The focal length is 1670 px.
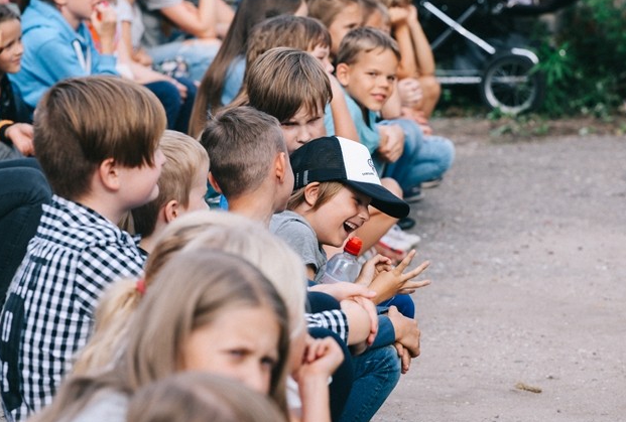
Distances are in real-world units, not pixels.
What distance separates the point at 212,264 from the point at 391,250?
5.84 m

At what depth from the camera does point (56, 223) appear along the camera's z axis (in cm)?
402

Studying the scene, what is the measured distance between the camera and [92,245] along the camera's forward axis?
3.92 meters

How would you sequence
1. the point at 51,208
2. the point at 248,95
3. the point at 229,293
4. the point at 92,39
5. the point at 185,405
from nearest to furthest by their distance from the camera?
the point at 185,405
the point at 229,293
the point at 51,208
the point at 248,95
the point at 92,39

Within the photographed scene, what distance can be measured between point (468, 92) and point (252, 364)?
1300 cm

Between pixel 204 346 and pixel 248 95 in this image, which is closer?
pixel 204 346

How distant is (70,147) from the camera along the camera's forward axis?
4.10 m

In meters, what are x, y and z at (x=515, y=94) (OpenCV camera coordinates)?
(1.78, -1.03, 14.72)

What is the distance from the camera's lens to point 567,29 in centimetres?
1569

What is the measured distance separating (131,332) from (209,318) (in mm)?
183

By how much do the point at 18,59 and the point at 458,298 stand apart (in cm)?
233

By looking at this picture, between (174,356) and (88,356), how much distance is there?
0.48m

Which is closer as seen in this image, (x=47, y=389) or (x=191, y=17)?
(x=47, y=389)

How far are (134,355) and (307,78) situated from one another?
3.44 metres

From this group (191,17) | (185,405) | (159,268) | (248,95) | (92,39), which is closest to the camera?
(185,405)

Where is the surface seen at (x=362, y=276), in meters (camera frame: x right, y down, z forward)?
(0.15, 0.20, 5.13)

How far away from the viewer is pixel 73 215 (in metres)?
4.05

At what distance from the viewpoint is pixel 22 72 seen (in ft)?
26.5

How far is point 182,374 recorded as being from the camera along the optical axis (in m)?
2.41

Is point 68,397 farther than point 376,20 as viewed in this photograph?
No

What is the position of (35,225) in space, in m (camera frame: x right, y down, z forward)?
(-1.06, 0.05, 6.40)

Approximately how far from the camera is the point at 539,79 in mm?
14373

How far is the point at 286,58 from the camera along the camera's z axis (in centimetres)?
618
